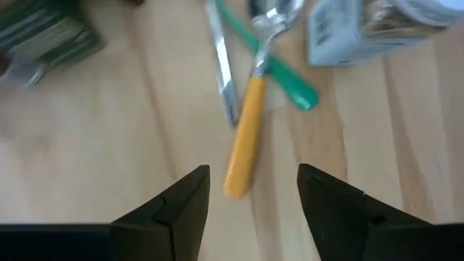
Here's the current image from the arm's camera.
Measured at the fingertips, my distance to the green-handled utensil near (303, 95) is 10.1 cm.
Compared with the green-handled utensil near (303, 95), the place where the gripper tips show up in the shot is lower.
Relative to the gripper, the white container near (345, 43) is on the right.
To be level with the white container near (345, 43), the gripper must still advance 4.2 cm.
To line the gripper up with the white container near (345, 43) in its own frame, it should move 5.1 cm right and 5.8 cm up.
